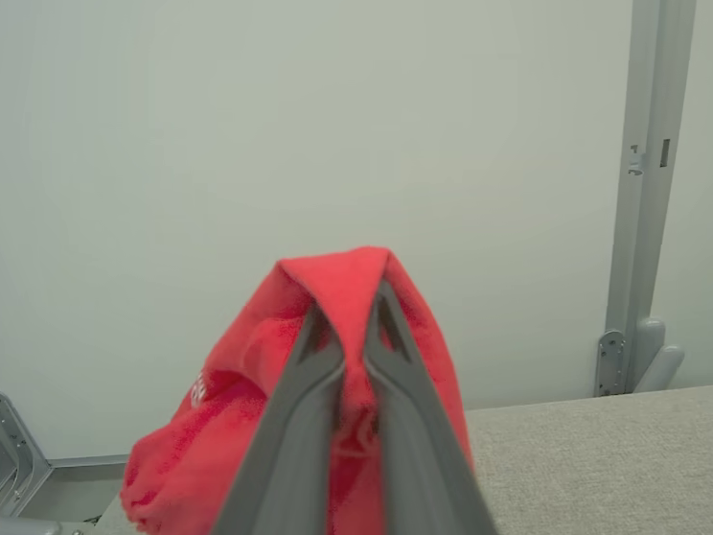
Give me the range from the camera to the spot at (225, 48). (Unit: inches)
Somewhere near 20.7 in.
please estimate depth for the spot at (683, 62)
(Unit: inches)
Around 20.9 in.
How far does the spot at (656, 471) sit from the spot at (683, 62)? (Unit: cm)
Around 45.8 cm, point to point.
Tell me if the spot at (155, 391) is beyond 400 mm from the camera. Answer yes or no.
yes
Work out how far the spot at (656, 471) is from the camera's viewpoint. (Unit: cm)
Roughly 32.1 cm from the viewpoint.
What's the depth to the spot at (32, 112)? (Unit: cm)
Maybe 56.0 cm.
